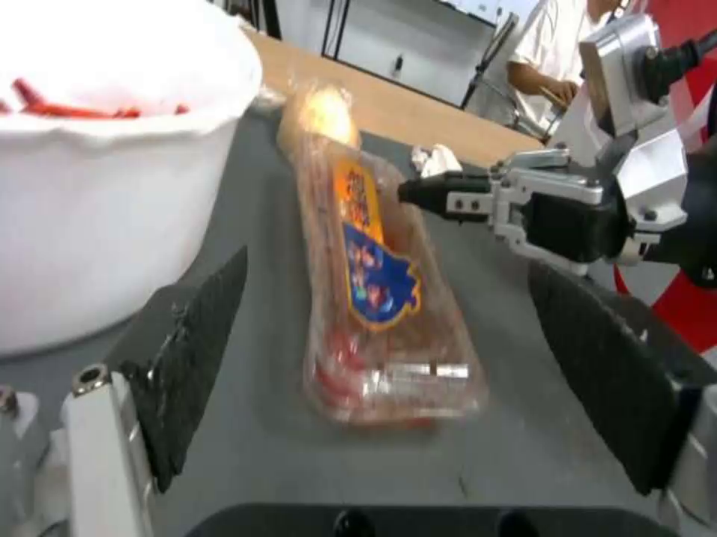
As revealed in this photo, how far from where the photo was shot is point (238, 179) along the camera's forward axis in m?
0.29

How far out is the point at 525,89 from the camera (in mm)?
1850

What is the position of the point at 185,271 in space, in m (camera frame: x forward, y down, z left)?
(0.213, 0.001, 0.102)

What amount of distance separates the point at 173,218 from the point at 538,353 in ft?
0.88

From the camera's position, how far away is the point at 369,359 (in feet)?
0.58

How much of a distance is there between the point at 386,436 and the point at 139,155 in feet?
0.48

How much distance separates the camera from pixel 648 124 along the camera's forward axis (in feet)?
0.61

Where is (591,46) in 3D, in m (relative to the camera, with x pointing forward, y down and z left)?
(0.186, -0.086, -0.121)

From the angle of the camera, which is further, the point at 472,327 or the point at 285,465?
the point at 472,327

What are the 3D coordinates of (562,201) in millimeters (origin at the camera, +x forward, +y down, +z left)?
(193, -27, -110)

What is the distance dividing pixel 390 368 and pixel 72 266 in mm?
137

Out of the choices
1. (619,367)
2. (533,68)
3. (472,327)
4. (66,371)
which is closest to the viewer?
(619,367)

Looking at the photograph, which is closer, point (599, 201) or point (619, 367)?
point (619, 367)

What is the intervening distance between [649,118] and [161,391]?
230 millimetres

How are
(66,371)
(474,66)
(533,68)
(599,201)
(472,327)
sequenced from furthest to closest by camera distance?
1. (474,66)
2. (533,68)
3. (472,327)
4. (599,201)
5. (66,371)

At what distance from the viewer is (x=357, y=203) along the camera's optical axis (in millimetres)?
254

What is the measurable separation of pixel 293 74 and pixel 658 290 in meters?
0.48

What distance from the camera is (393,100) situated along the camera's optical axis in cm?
62.7

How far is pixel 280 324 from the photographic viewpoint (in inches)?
8.34

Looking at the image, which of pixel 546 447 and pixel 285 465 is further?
pixel 546 447

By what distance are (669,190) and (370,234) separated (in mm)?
162

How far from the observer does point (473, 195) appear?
8.80 inches

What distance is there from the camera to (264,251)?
0.25m
